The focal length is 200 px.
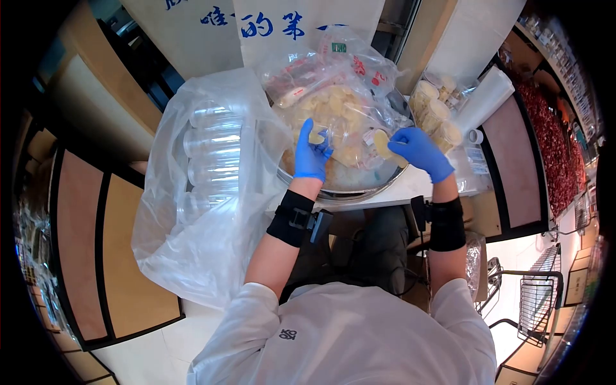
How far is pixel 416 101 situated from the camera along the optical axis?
493mm

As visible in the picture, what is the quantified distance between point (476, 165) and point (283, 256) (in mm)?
716

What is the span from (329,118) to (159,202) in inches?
19.72

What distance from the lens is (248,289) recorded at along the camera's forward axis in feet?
1.00

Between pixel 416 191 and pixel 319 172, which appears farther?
pixel 416 191

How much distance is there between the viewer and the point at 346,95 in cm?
49.7

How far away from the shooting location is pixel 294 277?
53.3cm

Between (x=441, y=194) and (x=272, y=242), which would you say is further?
(x=272, y=242)

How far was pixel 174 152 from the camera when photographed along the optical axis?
372mm

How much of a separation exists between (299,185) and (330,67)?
1.299 ft

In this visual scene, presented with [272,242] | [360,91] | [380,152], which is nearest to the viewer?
[272,242]

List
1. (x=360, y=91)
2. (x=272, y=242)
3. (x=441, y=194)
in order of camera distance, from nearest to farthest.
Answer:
(x=441, y=194) < (x=272, y=242) < (x=360, y=91)

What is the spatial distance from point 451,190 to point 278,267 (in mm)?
345

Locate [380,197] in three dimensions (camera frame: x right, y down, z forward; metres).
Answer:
(0.183, 0.018, 0.505)

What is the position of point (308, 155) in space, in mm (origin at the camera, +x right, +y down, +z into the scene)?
(-6, -69, 376)

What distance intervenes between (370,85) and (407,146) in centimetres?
37.2

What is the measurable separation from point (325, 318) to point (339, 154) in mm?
408

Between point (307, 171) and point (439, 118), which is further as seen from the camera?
point (439, 118)

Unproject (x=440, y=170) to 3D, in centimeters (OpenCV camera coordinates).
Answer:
(22.1, -3.5, 28.4)

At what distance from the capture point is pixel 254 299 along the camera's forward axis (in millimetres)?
285

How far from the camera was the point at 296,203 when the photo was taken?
389mm

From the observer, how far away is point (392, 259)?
0.52m

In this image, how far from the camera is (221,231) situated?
1.040 ft
